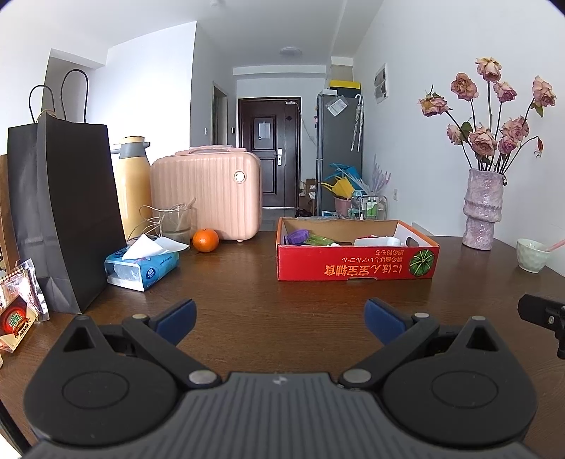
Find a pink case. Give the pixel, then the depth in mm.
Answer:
(208,198), 653 mm

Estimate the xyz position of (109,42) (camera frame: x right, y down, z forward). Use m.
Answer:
(-2.224, -2.499, 2.159)

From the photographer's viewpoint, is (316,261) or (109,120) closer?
(316,261)

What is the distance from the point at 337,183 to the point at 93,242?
105.58 inches

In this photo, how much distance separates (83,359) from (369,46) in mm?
3260

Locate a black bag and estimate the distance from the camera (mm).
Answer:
[67, 212], 318 mm

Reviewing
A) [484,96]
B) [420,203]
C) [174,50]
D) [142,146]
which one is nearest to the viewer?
[142,146]

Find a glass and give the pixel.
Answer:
(177, 222)

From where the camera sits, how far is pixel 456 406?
0.134 ft

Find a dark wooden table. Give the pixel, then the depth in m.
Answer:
(283, 304), 0.407 m

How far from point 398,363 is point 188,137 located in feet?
9.803

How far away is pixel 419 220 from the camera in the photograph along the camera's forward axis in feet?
5.036

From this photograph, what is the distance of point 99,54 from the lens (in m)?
2.193

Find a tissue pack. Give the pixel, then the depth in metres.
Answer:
(141, 268), 0.412 metres

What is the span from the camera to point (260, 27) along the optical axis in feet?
8.326

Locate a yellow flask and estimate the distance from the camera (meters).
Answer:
(132, 184), 0.655 meters

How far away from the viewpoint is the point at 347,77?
327.1 cm

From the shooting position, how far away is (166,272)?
1.597ft

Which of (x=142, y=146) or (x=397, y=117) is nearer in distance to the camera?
(x=142, y=146)

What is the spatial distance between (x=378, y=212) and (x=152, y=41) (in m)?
3.215

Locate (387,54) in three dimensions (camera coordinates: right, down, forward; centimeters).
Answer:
(94.2, -161.3, 181.2)

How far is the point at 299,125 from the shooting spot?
179.37 inches

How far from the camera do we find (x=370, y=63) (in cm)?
236.0
